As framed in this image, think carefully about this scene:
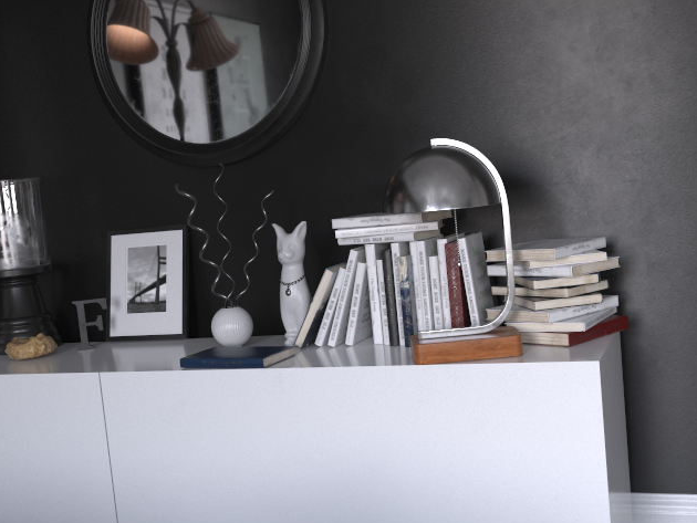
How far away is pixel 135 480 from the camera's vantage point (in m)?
2.95

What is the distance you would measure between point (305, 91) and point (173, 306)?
2.95ft

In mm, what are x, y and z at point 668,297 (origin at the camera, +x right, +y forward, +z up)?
(971, 2989, -111)

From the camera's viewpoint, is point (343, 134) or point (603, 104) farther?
point (343, 134)

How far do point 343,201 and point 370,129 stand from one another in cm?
26

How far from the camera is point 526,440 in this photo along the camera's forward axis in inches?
99.1

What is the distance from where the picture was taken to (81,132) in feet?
12.0

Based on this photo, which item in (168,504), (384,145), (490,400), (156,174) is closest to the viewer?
(490,400)

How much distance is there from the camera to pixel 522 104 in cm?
307

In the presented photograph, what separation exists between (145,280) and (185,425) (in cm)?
84

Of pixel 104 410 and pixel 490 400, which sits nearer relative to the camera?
pixel 490 400

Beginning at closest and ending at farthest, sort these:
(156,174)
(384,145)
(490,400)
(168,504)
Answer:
(490,400), (168,504), (384,145), (156,174)

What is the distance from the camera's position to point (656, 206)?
2.97 m

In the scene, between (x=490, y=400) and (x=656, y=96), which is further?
(x=656, y=96)

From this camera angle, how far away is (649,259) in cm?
299

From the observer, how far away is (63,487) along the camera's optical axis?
3.04 metres

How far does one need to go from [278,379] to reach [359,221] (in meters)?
0.56

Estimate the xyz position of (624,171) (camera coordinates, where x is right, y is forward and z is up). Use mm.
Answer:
(836, 2993, 271)

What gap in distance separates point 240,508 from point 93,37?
177cm

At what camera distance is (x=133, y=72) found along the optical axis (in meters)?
3.50

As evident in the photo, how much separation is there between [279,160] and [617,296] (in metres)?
1.23

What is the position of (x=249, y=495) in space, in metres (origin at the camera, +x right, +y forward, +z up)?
(-0.29, 2.82, -0.68)

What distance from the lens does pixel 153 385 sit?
289 cm
